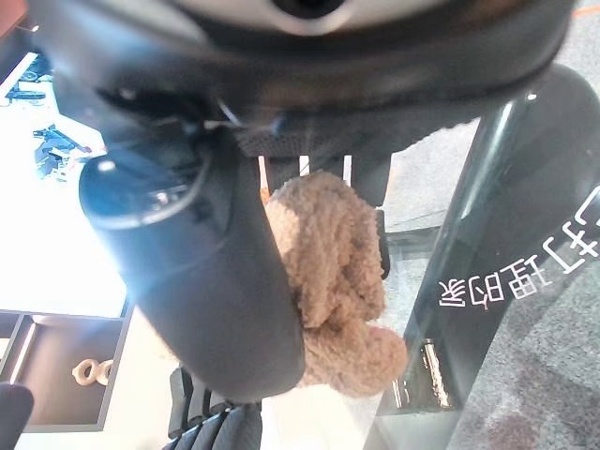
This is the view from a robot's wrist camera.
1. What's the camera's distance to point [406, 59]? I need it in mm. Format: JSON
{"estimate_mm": 44}
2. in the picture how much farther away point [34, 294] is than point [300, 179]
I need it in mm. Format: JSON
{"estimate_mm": 1099}
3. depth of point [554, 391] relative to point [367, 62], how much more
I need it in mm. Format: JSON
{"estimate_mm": 130}
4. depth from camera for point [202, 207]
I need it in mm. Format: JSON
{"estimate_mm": 45}
